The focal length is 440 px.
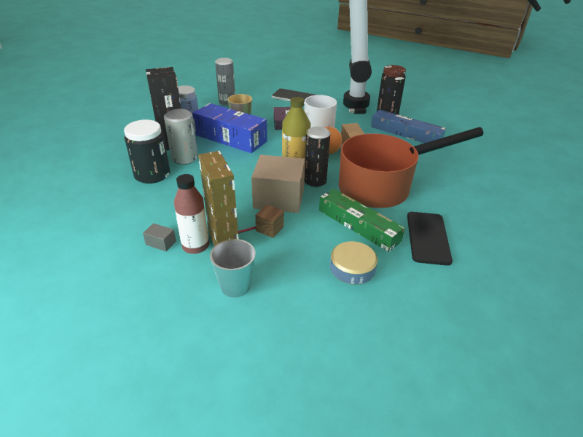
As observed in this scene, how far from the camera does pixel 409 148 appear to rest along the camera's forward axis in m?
1.005

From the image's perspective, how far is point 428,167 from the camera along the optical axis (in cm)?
110.3

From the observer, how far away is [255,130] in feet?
3.674

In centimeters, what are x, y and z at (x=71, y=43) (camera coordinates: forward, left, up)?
(182.2, 91.3, 72.8)

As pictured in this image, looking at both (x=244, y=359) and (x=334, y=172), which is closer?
(x=244, y=359)

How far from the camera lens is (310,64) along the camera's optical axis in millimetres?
1674

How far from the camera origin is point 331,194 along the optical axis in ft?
3.070

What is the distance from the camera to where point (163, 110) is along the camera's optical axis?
1.080 m

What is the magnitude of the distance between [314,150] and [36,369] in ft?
2.124

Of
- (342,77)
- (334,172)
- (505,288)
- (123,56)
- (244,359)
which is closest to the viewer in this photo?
(244,359)

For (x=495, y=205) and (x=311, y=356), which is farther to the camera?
(x=495, y=205)

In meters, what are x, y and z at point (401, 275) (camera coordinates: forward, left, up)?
(0.806, -0.203, -0.105)

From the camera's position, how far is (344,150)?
101.2cm

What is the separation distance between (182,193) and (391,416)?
0.484 m

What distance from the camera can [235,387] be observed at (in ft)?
2.055

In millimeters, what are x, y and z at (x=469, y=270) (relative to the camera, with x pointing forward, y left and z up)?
(820, -333, -97)

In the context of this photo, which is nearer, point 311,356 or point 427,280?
point 311,356

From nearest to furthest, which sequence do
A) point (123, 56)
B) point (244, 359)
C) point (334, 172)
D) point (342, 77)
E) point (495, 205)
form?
point (244, 359) → point (495, 205) → point (334, 172) → point (342, 77) → point (123, 56)

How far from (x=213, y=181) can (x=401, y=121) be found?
0.688 metres

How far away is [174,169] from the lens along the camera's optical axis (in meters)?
1.076

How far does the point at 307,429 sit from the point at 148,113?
1050 mm

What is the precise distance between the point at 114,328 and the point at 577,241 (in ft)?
2.936

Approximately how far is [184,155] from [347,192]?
1.345ft
